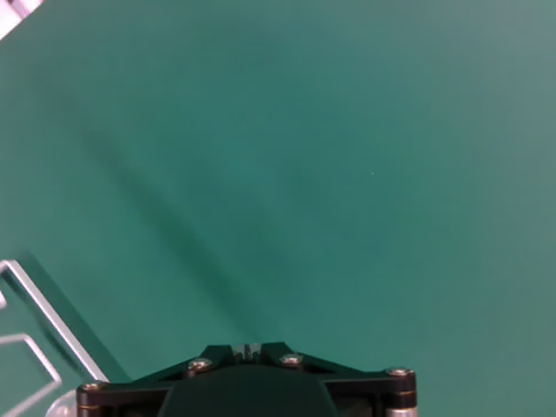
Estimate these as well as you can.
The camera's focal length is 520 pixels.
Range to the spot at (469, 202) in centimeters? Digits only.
42.3
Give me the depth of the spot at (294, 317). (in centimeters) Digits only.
41.4
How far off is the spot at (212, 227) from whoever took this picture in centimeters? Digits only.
41.6
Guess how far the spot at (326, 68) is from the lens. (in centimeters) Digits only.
42.6
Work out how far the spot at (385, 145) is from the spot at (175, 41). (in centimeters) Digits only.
18.9
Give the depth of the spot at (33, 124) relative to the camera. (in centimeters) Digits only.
41.7
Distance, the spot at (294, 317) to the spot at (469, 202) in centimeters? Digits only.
16.6
